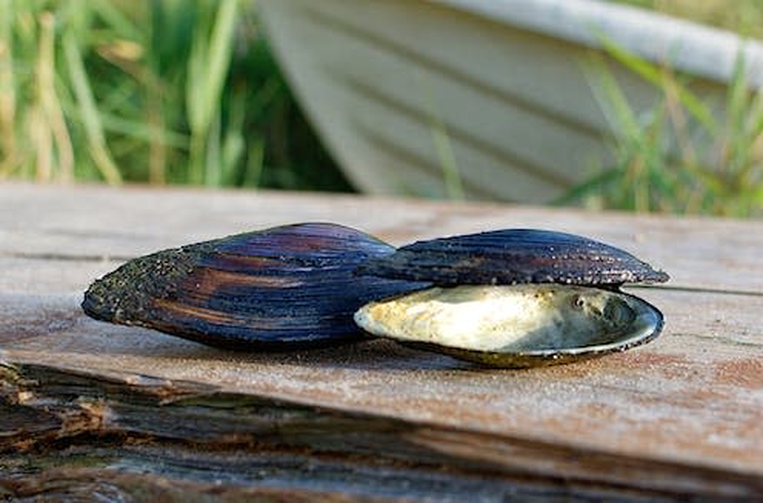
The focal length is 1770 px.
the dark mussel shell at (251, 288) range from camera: 41.5 cm.
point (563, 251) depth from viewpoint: 39.3 cm.
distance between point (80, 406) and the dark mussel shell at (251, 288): 4.8 cm.
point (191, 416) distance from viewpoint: 38.5 cm.
